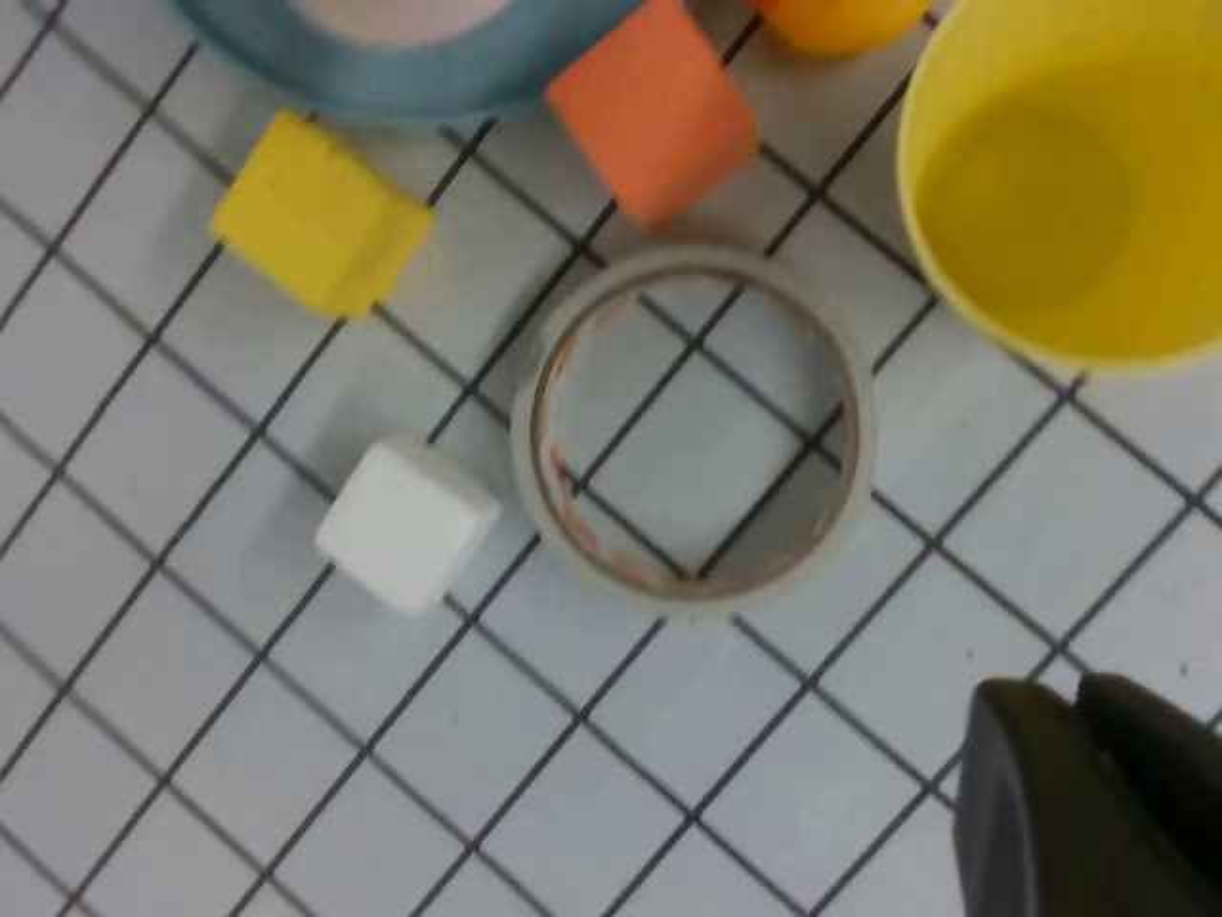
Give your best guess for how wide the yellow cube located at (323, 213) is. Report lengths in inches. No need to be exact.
Roughly 2 inches.

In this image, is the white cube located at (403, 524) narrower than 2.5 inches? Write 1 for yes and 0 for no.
1

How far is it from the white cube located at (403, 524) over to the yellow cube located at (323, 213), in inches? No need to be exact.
Roughly 3 inches.

